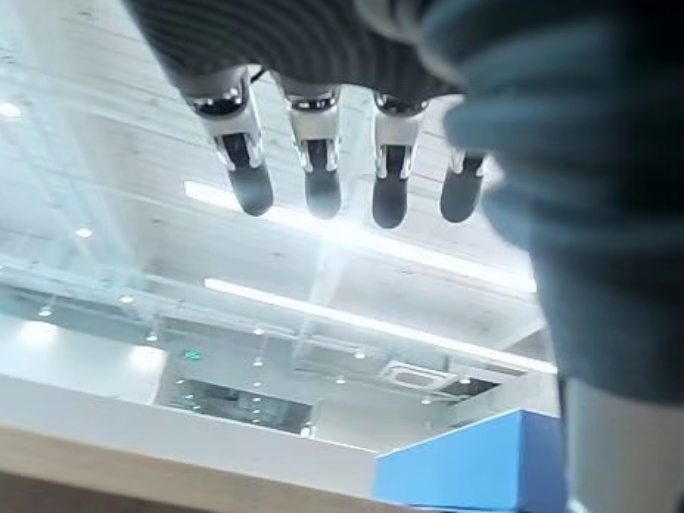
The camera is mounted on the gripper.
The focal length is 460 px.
Need to know how much deeper pixel x=313, y=136 is than pixel x=596, y=176. I need it in centimeters. Return JSON. Answer: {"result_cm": 13.4}
How far is pixel x=544, y=429 from where the picture was taken (centimeters)? Return JSON. Answer: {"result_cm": 18.3}
nearer the camera? pixel x=388, y=92 or pixel x=146, y=490
Return JSON. Answer: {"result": "pixel x=388, y=92"}
Need depth of pixel x=454, y=6 from the camera. I need it in centimeters. Return JSON. Answer: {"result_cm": 5.7}
What's the camera depth reading for pixel x=580, y=372 (centimeters)? Return JSON. Answer: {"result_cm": 6.5}
Distance between pixel x=544, y=429 and pixel x=313, y=136 please
I need it in centimeters. Return JSON. Answer: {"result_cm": 15.1}
